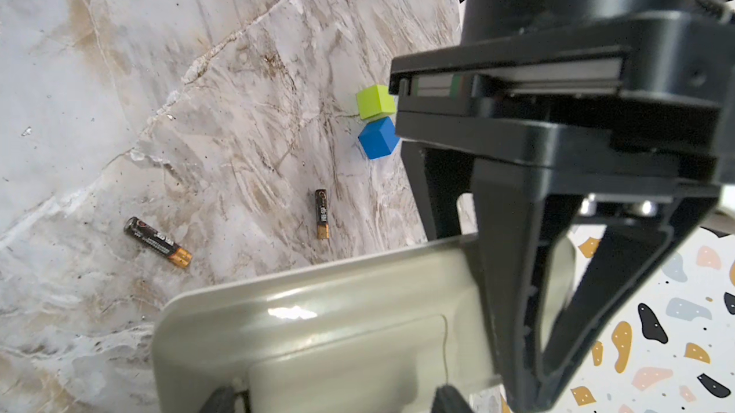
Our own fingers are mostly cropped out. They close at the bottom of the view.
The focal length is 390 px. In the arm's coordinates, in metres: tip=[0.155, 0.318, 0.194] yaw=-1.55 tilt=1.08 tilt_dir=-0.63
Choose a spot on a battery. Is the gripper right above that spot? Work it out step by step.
Battery: pixel (138, 228)
Spot straight below the gripper: (313, 404)
Error right in the image ≈ 0.016 m (measured parallel to the ground, though from here the point appears left of the landing spot)
Error up in the image ≈ 0.068 m
Image right, in the arm's axes = (cos(yaw), sin(yaw)) = (cos(-1.55), sin(-1.55)) = (0.021, -1.000)
Image up, in the arm's axes = (-sin(yaw), cos(yaw)) = (1.000, 0.021)
Move = error right × image right + error up × image up = 0.016 × (0.021, -1.000) + 0.068 × (1.000, 0.021) = (0.068, -0.015) m
Target = tip + move = (0.155, 0.318) + (0.068, -0.015) = (0.223, 0.303) m
Length of the move = √(0.068² + (-0.015)²) = 0.070 m
Lined up (within 0.02 m)? 0.070 ≥ 0.02, so no
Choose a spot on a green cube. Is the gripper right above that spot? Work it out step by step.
Green cube: pixel (374, 100)
Spot straight below the gripper: (313, 404)
Error right in the image ≈ 0.238 m
Error up in the image ≈ 0.231 m
Image right, in the arm's axes = (cos(yaw), sin(yaw)) = (cos(-1.55), sin(-1.55)) = (0.021, -1.000)
Image up, in the arm's axes = (-sin(yaw), cos(yaw)) = (1.000, 0.021)
Move = error right × image right + error up × image up = 0.238 × (0.021, -1.000) + 0.231 × (1.000, 0.021) = (0.236, -0.233) m
Target = tip + move = (0.155, 0.318) + (0.236, -0.233) = (0.391, 0.085) m
Length of the move = √(0.236² + (-0.233)²) = 0.332 m
Lined up (within 0.02 m)? 0.332 ≥ 0.02, so no
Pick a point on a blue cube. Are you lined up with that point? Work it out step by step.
Blue cube: pixel (378, 136)
Spot straight below the gripper: (313, 404)
Error right in the image ≈ 0.242 m
Error up in the image ≈ 0.192 m
Image right, in the arm's axes = (cos(yaw), sin(yaw)) = (cos(-1.55), sin(-1.55)) = (0.021, -1.000)
Image up, in the arm's axes = (-sin(yaw), cos(yaw)) = (1.000, 0.021)
Move = error right × image right + error up × image up = 0.242 × (0.021, -1.000) + 0.192 × (1.000, 0.021) = (0.197, -0.238) m
Target = tip + move = (0.155, 0.318) + (0.197, -0.238) = (0.352, 0.080) m
Length of the move = √(0.197² + (-0.238)²) = 0.309 m
Lined up (within 0.02 m)? 0.309 ≥ 0.02, so no
